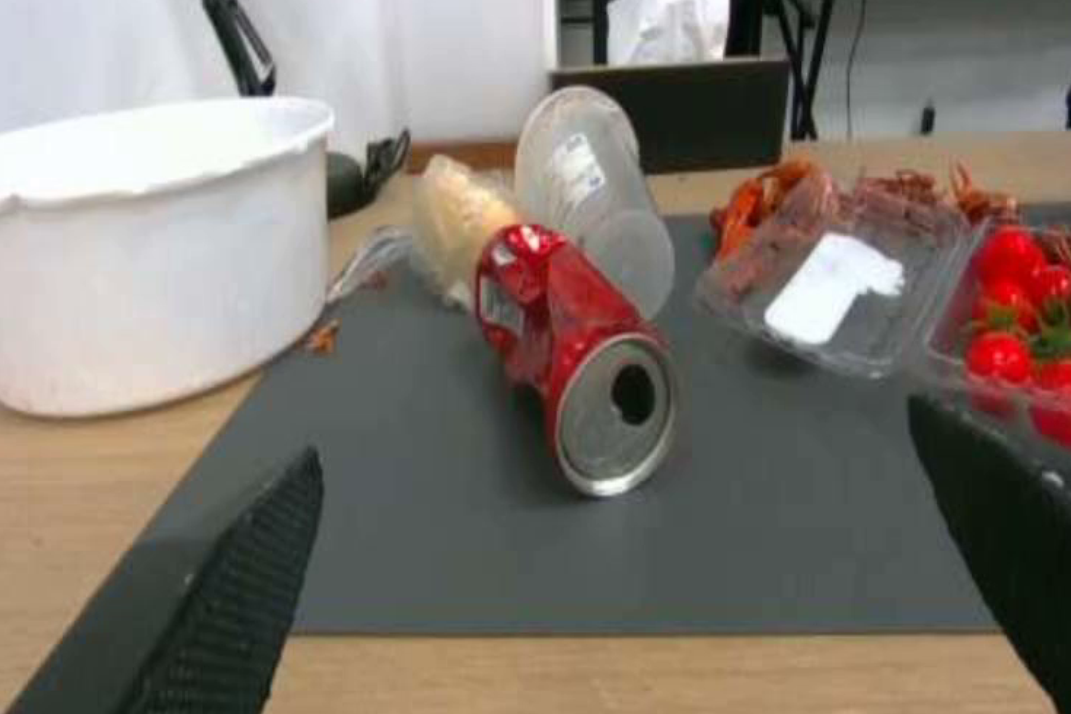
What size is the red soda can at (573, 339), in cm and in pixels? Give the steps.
True size ≈ 13.4 cm
Opposite edges: (507, 227), (652, 472)
Size in pixels = sqrt((652 - 507)^2 + (472 - 227)^2) = 285 px
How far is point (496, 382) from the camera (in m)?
0.367
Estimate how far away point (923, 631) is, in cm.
21.9
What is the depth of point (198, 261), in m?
0.348
